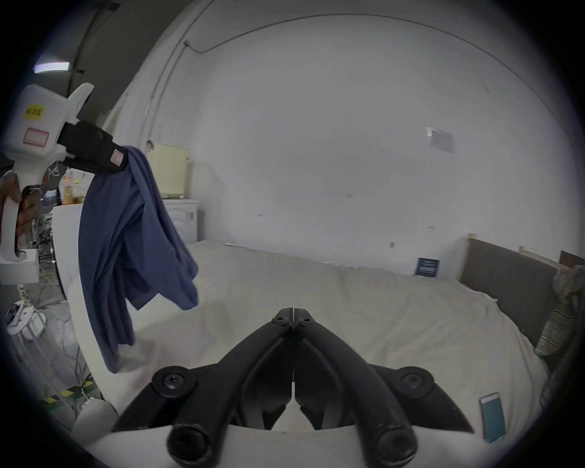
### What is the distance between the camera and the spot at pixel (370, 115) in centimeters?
Around 96.1 cm.

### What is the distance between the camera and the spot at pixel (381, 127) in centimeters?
Around 95.1 cm.

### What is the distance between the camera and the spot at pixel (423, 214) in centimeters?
Around 94.0 cm.

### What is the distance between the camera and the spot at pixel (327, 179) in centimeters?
Around 113.3 cm.

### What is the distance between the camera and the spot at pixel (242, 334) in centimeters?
Around 40.9 cm.

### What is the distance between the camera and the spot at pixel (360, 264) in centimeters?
Around 112.2 cm.

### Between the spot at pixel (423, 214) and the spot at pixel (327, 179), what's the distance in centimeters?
They're about 70.5 cm apart.

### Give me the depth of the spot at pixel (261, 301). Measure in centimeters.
Depth: 59.1 cm.

